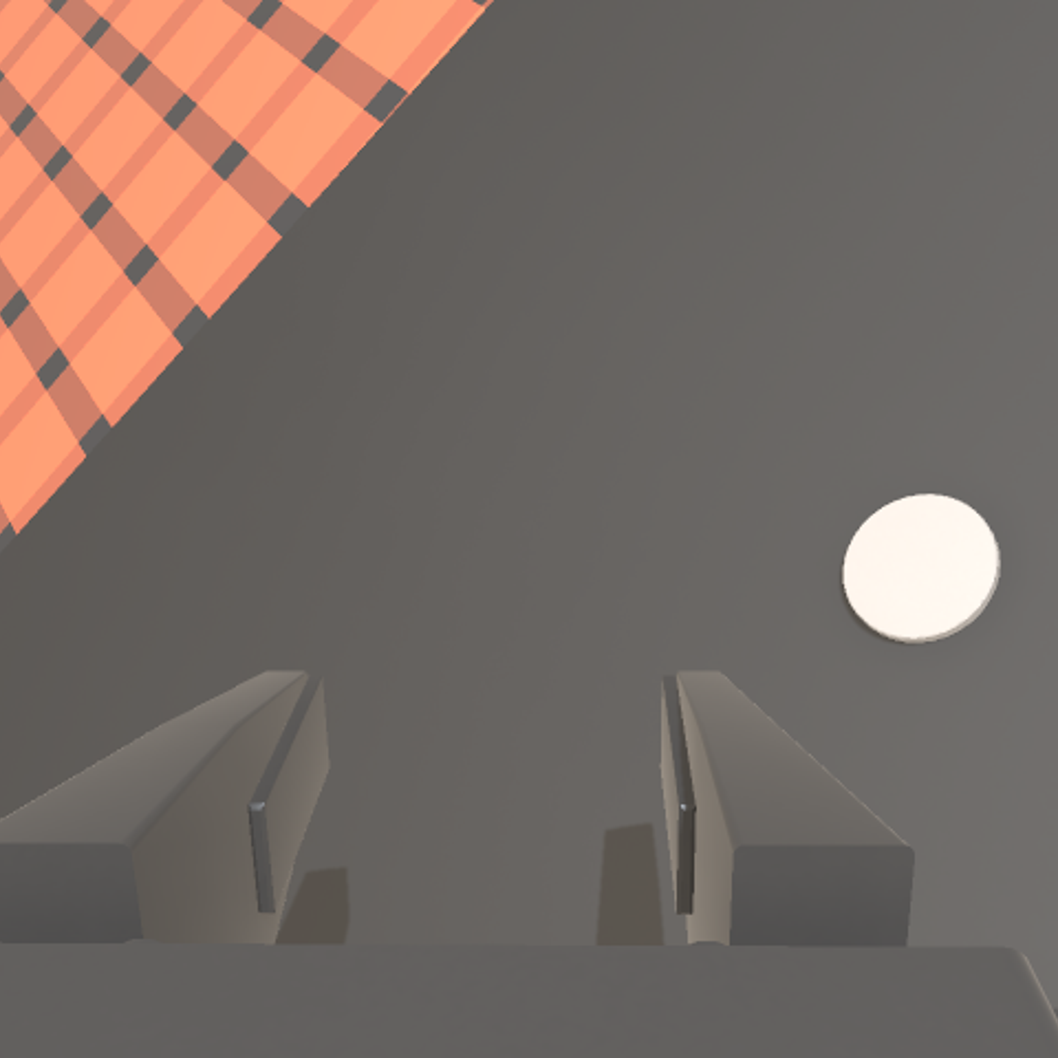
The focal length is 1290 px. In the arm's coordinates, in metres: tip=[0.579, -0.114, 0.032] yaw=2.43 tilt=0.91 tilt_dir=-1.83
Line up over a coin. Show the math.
Coin: at (922, 567)
Spot straight below the gripper: (715, 829)
Offset right in the image ≈ 0.034 m
Offset up in the image ≈ 0.032 m
Image right, in the arm's axes = (cos(yaw), sin(yaw)) = (cos(2.43), sin(2.43)) = (-0.757, 0.653)
Image up, in the arm's axes = (-sin(yaw), cos(yaw)) = (-0.653, -0.757)
Move = offset right × image right + offset up × image up = 0.034 × (-0.757, 0.653) + 0.032 × (-0.653, -0.757) = (-0.047, -0.002) m
Target = tip + move = (0.579, -0.114) + (-0.047, -0.002) = (0.532, -0.116) m
Distance to move = √((-0.047)² + (-0.002)²) = 0.047 m
Lined up before moving (within 0.02 m)? 0.047 ≥ 0.02, so no
